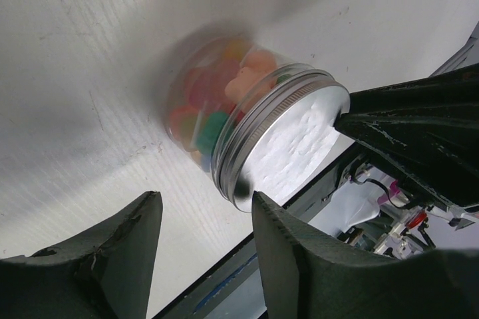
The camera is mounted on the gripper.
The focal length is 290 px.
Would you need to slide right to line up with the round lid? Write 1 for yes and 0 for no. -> 1
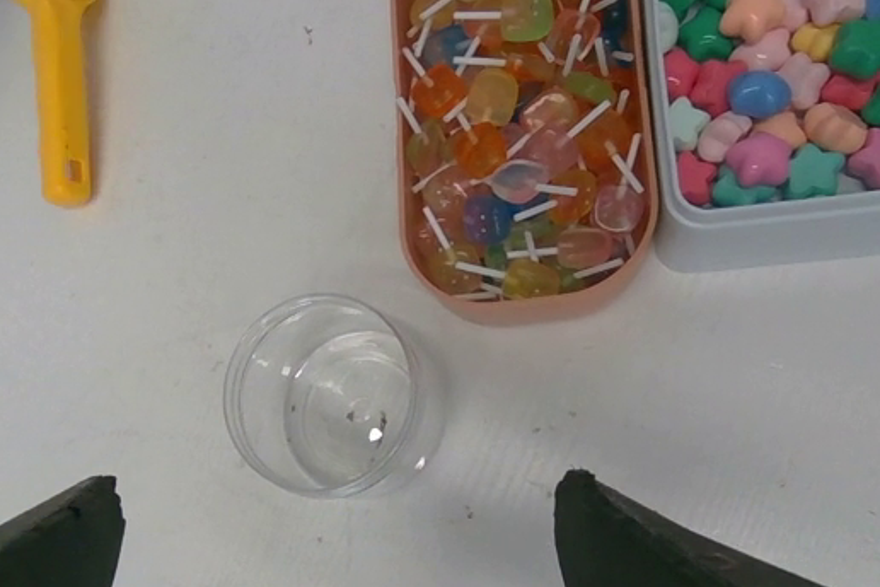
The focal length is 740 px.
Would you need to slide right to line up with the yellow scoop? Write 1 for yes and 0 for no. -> 0
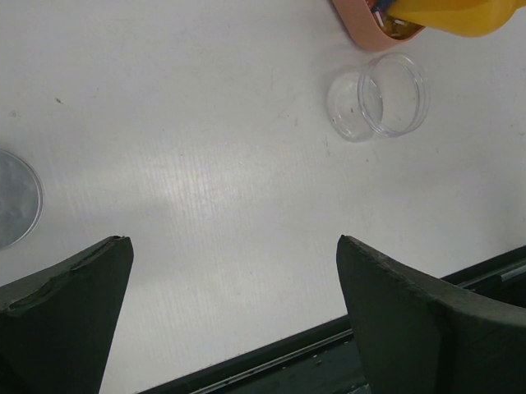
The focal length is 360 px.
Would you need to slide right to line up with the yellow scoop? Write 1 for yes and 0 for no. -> 1
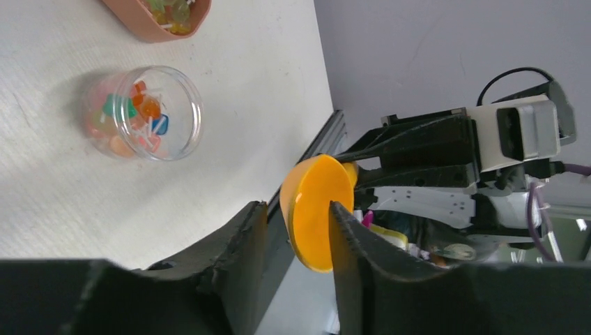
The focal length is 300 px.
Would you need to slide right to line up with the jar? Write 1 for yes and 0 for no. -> 0
